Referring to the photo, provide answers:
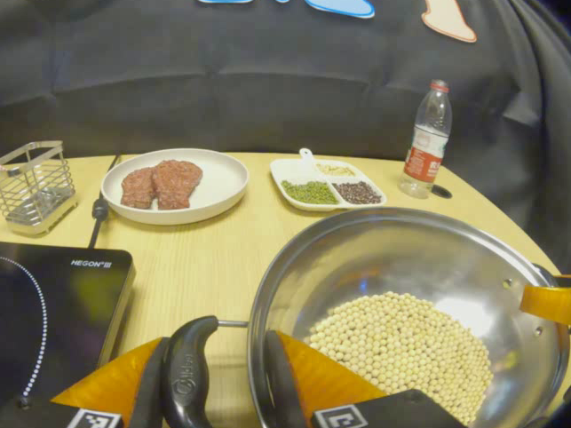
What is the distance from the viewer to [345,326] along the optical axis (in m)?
0.209

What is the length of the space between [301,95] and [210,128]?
0.628 ft

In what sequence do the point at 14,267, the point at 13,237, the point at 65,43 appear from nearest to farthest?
the point at 14,267 < the point at 13,237 < the point at 65,43

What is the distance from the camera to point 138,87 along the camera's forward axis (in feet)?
1.410

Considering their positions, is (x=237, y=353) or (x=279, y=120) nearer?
(x=237, y=353)

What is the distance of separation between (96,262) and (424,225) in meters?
0.285

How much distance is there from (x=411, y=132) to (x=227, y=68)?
436 mm

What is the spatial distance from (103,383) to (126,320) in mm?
143

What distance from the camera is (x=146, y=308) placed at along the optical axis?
21.3 centimetres

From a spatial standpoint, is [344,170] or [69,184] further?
[344,170]

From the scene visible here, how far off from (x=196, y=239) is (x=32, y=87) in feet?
1.684

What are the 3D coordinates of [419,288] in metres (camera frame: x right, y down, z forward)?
(0.135, 0.078, 0.248)

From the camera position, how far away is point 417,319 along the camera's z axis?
222 mm

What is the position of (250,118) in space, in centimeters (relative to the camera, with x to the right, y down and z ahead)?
(-5.8, -20.6, 51.2)

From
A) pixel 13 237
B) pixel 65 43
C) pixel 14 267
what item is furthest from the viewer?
pixel 65 43

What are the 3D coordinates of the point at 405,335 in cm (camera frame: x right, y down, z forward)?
(10.9, 11.2, 20.6)

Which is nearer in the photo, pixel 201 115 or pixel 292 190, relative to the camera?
pixel 292 190

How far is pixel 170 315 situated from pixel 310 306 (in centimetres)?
11.8

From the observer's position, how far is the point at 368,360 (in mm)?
183

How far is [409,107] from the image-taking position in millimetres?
563

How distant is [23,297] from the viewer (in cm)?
12.9

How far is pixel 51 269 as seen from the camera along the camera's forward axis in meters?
0.162

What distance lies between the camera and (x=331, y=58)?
47.4 centimetres
